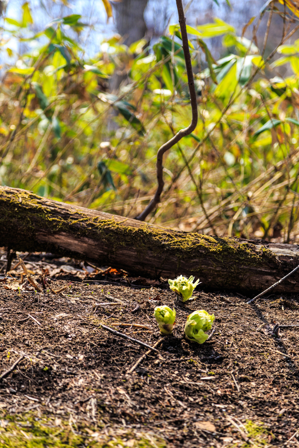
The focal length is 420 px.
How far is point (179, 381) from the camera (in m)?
0.659
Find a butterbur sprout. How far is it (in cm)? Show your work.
Location: (198, 326)
Opposite edges: (191, 341), (205, 311)
Apparent size = √((205 - 191)² + (341 - 311)²) = 33 px
Real size ≈ 5.8 cm
Distance from the camera = focal length × real size / apparent size = 420 × 5.8 / 33 = 73.8 cm
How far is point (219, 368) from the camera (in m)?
0.692
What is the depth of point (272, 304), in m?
0.898
